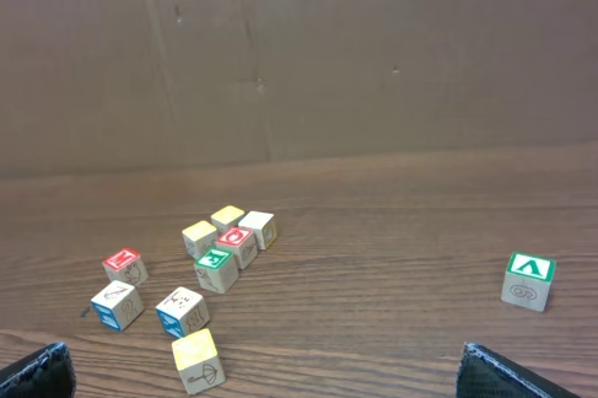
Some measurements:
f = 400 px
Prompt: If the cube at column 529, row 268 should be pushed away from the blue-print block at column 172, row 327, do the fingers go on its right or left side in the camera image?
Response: left

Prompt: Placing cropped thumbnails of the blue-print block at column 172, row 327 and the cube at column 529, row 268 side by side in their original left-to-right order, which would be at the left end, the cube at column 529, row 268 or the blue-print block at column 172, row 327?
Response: the blue-print block

